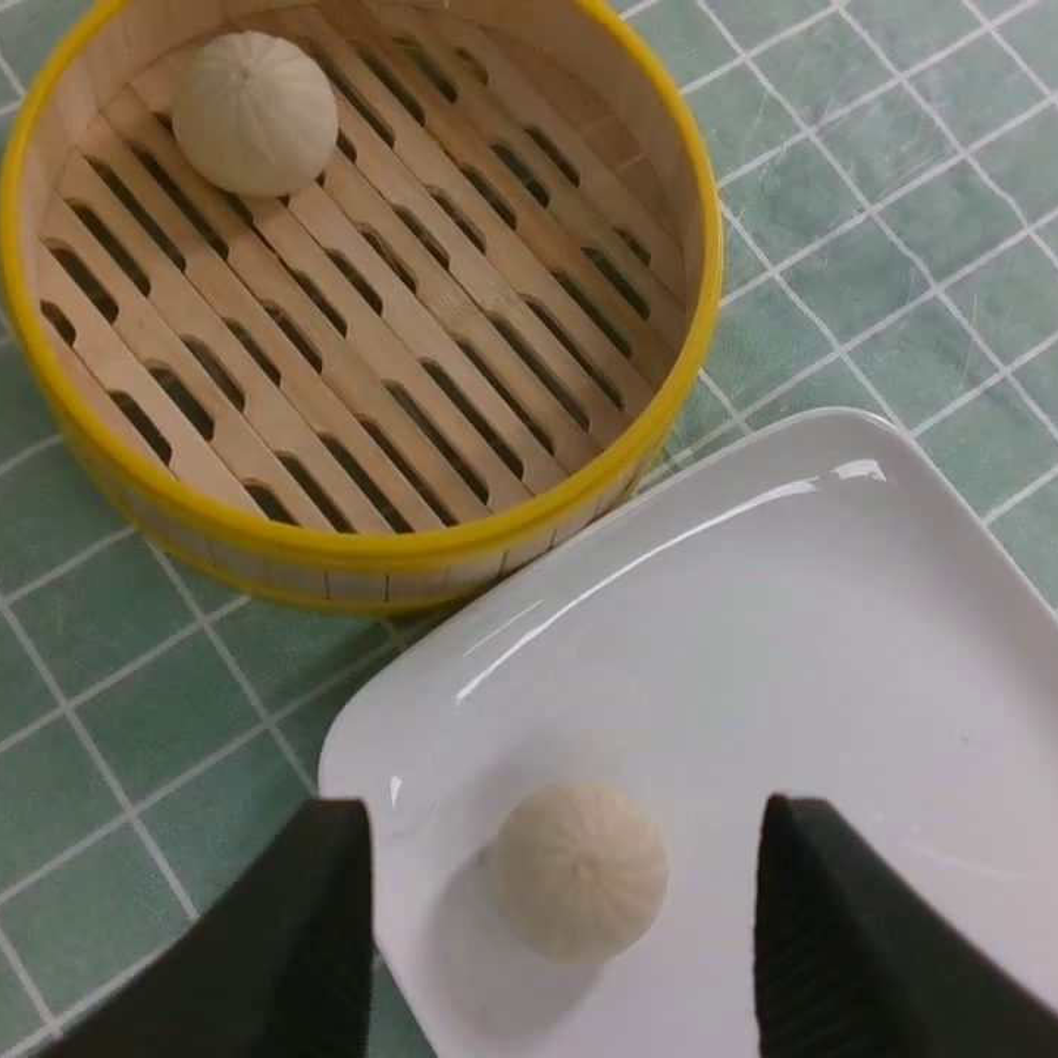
- In the wrist camera image, does the off-white bun at pixel column 578, row 850 need to be moved right or left to be at the basket at pixel column 369, row 365?
- Left.
- To place the off-white bun at pixel column 578, row 850 at the basket at pixel column 369, row 365, would a person move it down or up in the picture?
- Up.
- Is a gripper opening of 7 cm wide enough to fit around the off-white bun at pixel column 578, row 850?
- Yes.
